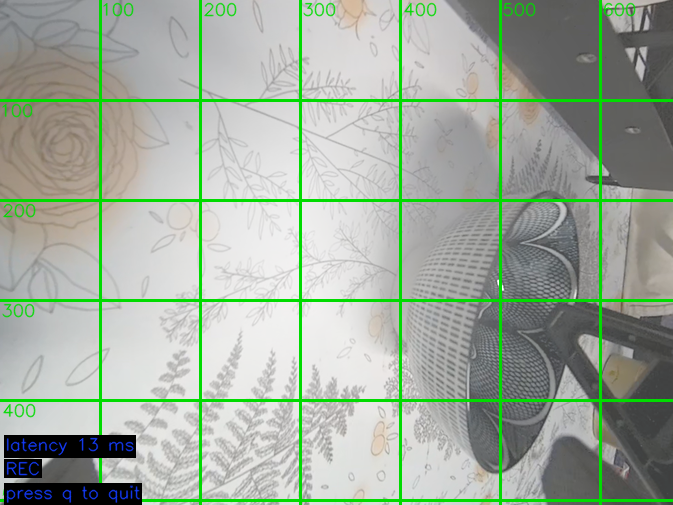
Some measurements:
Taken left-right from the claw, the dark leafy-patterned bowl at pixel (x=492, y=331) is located 0.093 m right.
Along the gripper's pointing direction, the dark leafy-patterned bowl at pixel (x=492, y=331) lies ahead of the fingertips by 0.127 m.
